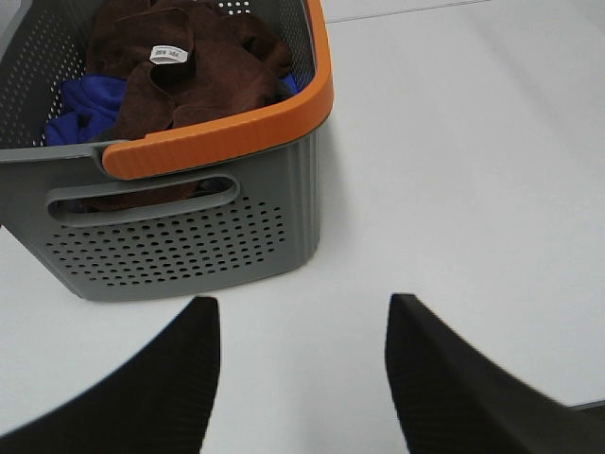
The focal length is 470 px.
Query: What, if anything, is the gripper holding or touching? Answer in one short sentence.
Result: The gripper is not holding or touching anything.
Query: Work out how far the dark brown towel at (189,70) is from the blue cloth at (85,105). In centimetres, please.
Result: 10.6 centimeters
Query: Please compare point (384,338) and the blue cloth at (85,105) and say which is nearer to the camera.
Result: Point (384,338)
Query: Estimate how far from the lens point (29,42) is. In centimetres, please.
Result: 44.2 centimeters
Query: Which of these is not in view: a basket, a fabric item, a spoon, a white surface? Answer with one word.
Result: Spoon
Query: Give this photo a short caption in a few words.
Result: Laundry basket on a white table
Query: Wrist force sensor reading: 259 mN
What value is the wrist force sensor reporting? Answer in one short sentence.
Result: The wrist force sensor is reporting 259 mN.
